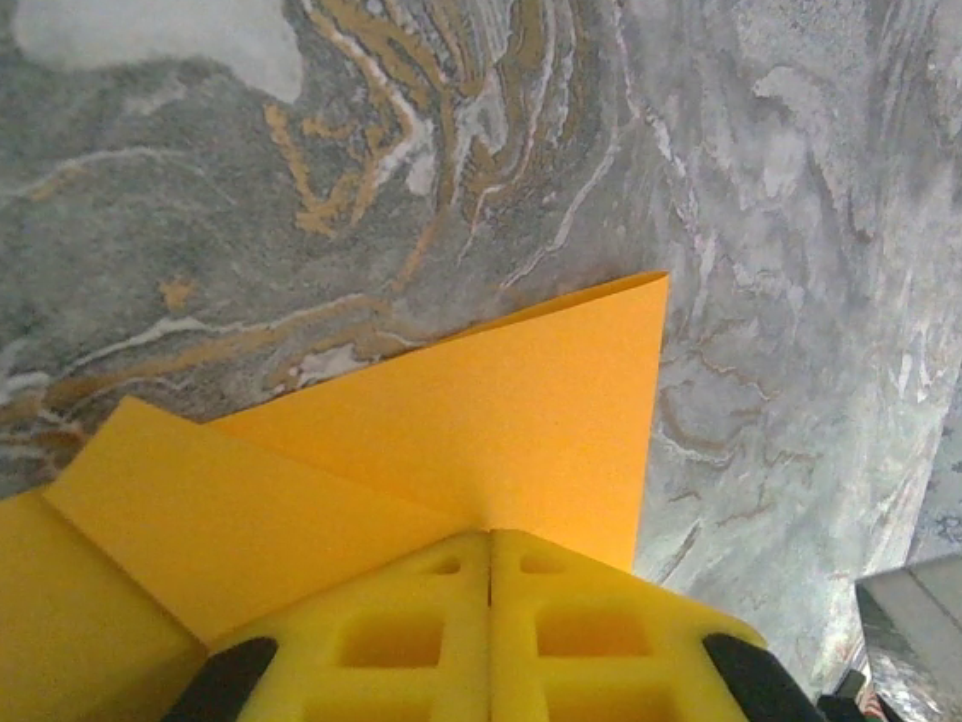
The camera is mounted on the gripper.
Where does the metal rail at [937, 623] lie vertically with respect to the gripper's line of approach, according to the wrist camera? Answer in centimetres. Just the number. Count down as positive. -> +3.5
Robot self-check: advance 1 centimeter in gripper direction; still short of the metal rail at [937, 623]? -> yes
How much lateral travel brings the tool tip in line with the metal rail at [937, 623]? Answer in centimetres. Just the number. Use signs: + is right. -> +8.6
